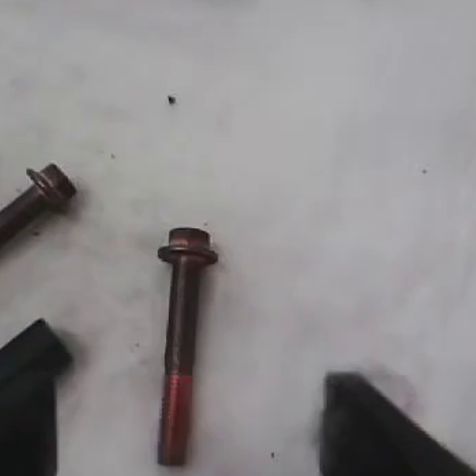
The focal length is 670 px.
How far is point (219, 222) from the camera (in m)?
0.242
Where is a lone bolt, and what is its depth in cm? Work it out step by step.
Pixel: (183, 346)
Edge pixels: (188, 227), (188, 460)
Apparent size = 460 - 227 = 233 px
Actual size ≈ 7.4 cm
Distance = focal length · actual size / apparent size = 670 · 7.4 / 233 = 21.3 cm
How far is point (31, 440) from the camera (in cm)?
10.0
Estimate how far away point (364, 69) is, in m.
0.269
